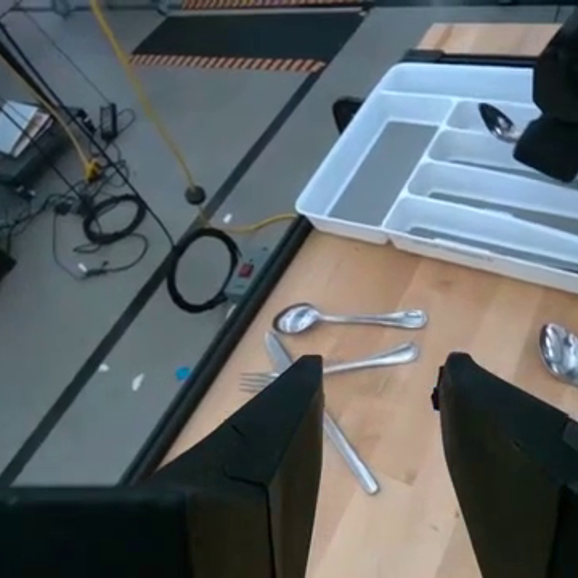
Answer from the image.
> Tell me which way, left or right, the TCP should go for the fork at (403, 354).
right
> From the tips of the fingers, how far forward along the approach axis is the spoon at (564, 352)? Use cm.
33.3 centimeters
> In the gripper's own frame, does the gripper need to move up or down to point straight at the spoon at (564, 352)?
down
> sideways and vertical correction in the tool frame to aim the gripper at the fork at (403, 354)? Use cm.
6.0 centimeters to the right / 18.6 centimeters down
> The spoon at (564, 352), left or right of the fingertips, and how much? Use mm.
199 millimeters to the right
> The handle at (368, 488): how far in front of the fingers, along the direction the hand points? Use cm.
28.5 centimeters
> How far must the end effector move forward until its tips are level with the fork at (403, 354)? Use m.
0.388 meters
